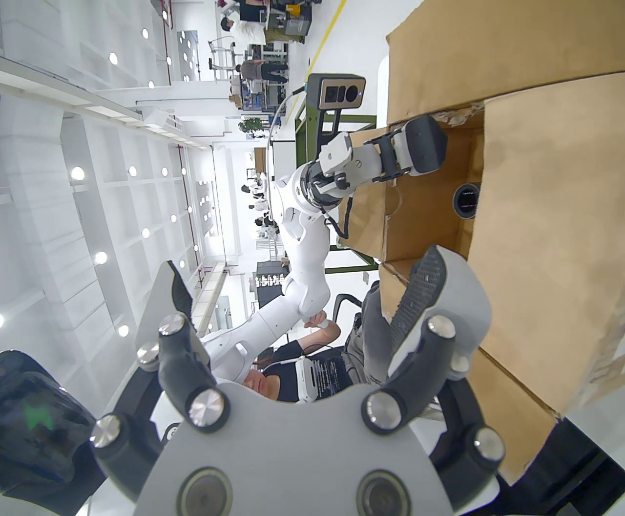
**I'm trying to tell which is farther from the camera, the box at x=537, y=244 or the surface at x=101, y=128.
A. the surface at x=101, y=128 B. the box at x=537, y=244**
A

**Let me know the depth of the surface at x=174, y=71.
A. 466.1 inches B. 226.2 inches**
B

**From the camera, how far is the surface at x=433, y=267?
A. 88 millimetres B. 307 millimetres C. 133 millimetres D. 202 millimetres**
A

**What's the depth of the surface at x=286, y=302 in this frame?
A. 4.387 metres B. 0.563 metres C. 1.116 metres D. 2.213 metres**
B

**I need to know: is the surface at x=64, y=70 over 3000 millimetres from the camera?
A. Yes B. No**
A

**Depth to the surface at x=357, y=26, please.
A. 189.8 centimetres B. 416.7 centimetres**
A

